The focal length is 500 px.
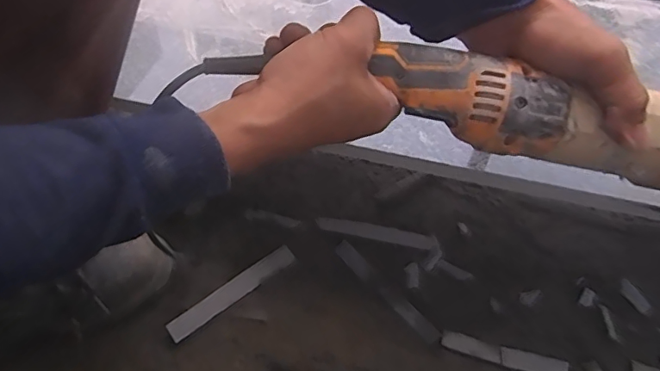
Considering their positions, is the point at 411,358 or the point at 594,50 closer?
the point at 594,50

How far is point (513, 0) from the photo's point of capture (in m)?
0.344

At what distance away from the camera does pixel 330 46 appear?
313 mm

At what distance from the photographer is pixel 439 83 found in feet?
1.173

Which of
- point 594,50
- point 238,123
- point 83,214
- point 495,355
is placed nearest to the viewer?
point 83,214

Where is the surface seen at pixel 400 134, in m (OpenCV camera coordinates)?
(0.068, -0.050, 0.506)

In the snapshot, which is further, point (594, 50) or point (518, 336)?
point (518, 336)

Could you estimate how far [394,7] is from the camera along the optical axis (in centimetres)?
37.4

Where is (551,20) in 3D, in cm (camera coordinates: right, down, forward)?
(14.5, -10.9, 34.7)

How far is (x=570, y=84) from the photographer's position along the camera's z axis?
1.175ft

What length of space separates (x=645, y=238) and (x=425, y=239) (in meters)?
0.291

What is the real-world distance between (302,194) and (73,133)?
0.463m

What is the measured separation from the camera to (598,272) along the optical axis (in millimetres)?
647

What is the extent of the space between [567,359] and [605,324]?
0.075 m

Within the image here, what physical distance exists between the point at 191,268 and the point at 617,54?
1.608 feet

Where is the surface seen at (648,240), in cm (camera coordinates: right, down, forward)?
(41.3, 7.3, 69.7)

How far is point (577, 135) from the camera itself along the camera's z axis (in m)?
0.362

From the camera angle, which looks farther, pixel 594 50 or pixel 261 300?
pixel 261 300

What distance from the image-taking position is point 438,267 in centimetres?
64.2

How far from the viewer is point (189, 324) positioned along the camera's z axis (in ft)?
1.811

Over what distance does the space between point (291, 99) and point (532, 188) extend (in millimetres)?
274

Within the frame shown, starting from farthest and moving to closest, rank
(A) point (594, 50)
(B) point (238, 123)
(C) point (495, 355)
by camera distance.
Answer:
(C) point (495, 355), (A) point (594, 50), (B) point (238, 123)

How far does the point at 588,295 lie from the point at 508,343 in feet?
0.409
